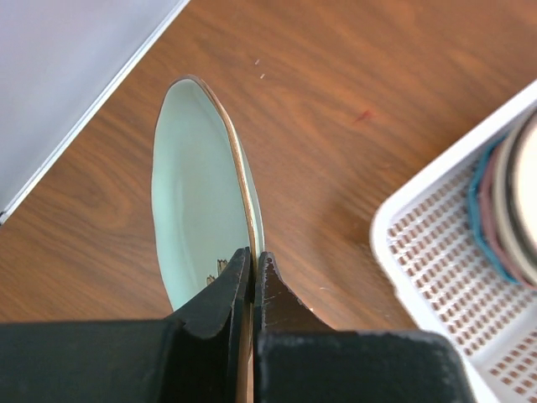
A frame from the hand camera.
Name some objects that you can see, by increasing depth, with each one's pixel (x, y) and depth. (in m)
- stacked round plate: [503, 191], 0.291 m
- white plastic basket: [422, 238], 0.363 m

